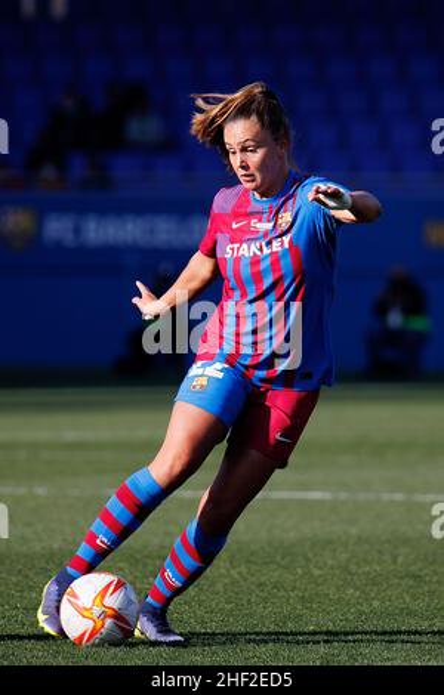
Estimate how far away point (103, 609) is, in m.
11.633
